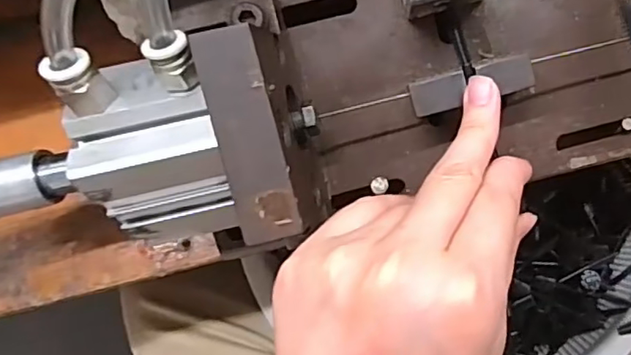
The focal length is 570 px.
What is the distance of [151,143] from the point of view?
0.21 metres

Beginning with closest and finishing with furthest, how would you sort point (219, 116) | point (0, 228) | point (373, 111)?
point (219, 116)
point (373, 111)
point (0, 228)

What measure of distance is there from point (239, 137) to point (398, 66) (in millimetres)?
88

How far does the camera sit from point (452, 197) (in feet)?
0.58

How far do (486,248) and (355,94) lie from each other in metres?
0.11

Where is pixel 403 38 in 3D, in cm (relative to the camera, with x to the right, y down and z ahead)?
(4.0, -6.1, 24.3)

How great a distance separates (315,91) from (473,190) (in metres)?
0.10

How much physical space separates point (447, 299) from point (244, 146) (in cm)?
8.3

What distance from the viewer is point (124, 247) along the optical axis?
0.984 feet

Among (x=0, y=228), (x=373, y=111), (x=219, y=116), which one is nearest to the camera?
(x=219, y=116)

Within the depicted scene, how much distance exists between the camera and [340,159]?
10.17 inches

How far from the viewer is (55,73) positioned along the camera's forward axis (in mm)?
197

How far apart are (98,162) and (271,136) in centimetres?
5.8

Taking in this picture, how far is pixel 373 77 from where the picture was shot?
24.8 centimetres

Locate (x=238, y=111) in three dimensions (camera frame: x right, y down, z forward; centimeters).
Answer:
(-2.3, -2.2, 19.0)

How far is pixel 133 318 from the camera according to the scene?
49.2cm

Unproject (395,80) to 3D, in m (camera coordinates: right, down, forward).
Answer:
(0.037, -0.043, 0.247)

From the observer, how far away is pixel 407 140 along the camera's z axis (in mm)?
252

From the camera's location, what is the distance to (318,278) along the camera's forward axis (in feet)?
0.56

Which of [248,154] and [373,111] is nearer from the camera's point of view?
[248,154]

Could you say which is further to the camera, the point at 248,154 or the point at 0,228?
the point at 0,228

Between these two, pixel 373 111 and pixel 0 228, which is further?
pixel 0 228

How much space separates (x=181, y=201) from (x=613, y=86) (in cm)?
19.0
